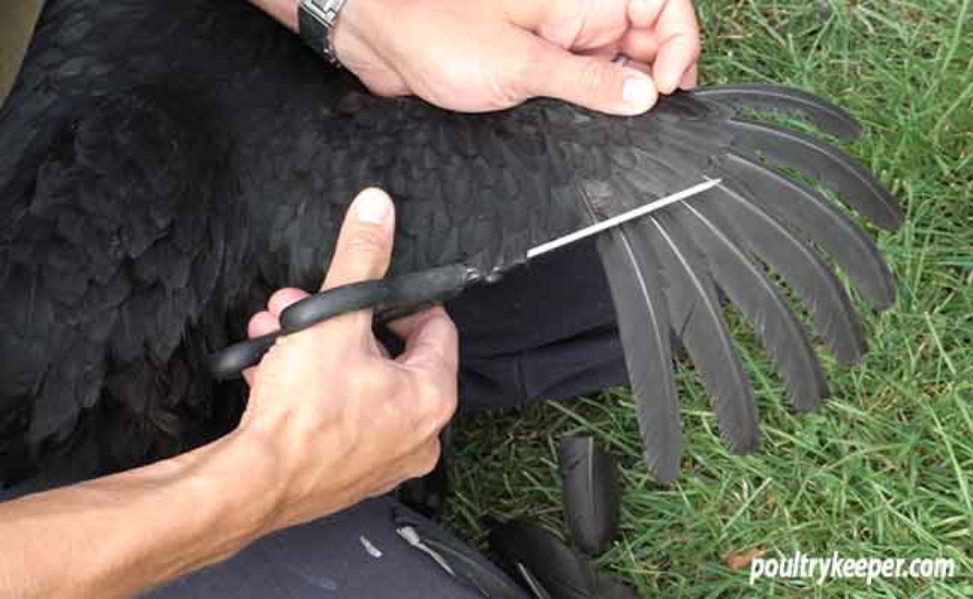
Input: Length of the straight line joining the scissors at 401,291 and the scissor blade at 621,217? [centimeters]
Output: The straight-line distance between the scissors at 401,291 and the scissor blade at 621,217 is 9.6 cm.
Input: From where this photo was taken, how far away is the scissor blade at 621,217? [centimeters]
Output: The estimated depth of the scissor blade at 621,217 from the camera is 72.7 cm.
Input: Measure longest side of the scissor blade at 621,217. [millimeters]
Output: The true length of the scissor blade at 621,217, not its pixel size, is 84 mm.
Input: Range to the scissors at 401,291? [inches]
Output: Looking through the camera, the scissors at 401,291 is about 27.5 in away.
